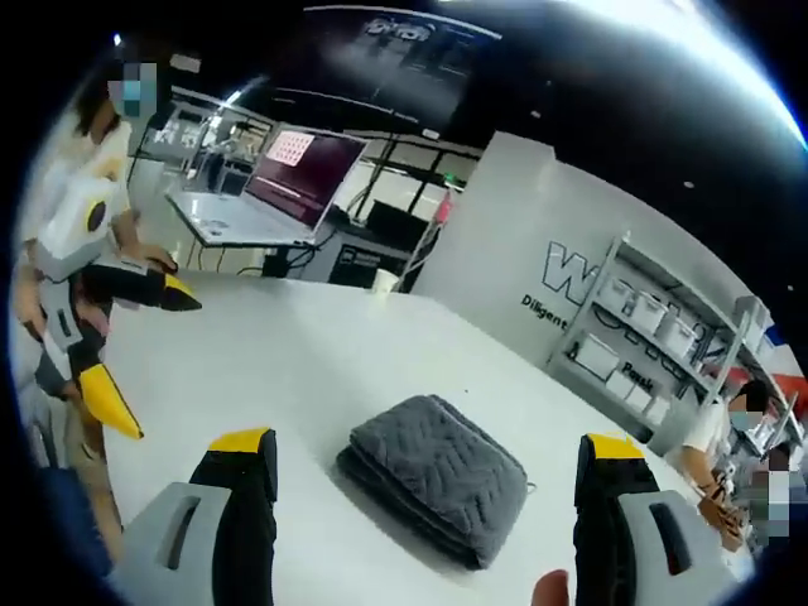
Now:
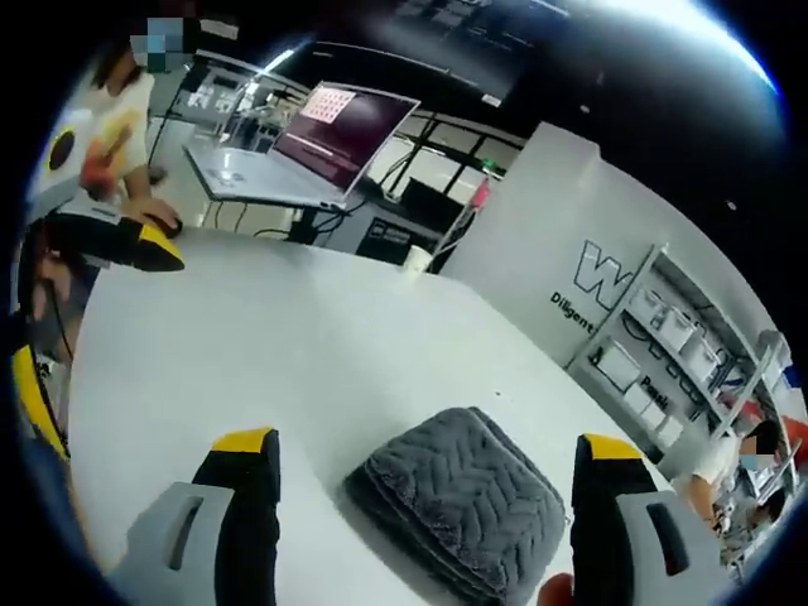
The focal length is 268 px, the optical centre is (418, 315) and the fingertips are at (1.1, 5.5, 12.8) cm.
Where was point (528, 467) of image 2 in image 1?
[484, 438]
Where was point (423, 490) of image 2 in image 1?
[392, 452]
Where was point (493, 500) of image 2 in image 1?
[451, 461]
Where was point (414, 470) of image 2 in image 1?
[384, 437]
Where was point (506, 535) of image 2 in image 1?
[465, 487]
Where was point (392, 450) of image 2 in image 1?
[367, 425]
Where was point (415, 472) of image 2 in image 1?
[385, 438]
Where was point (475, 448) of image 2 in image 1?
[434, 424]
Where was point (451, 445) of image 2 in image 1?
[415, 423]
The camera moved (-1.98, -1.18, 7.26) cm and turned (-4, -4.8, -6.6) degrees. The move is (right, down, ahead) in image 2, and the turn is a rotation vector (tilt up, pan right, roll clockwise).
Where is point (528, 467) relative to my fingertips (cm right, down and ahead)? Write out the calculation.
In image 1: (484, 438)
Lens distortion: too large to triangulate
Depth by eye ≈ 20.2 cm
Right of the camera ≈ 10.1 cm
Down from the camera ≈ 14.0 cm
From the fingertips = (right, down, depth) - fingertips = (10.1, 14.0, 20.2) - (1.1, 5.5, 12.8) = (9.0, 8.5, 7.4) cm
Between the fingers? no
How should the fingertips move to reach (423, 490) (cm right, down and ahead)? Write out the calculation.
In image 1: (392, 452)
Lens distortion: too large to triangulate
Depth by eye ≈ 14.8 cm
Right of the camera ≈ 0.3 cm
Down from the camera ≈ 11.5 cm
From the fingertips = (right, down, depth) - fingertips = (0.3, 11.5, 14.8) - (1.1, 5.5, 12.8) = (-0.8, 6.0, 2.0) cm
Between the fingers? no
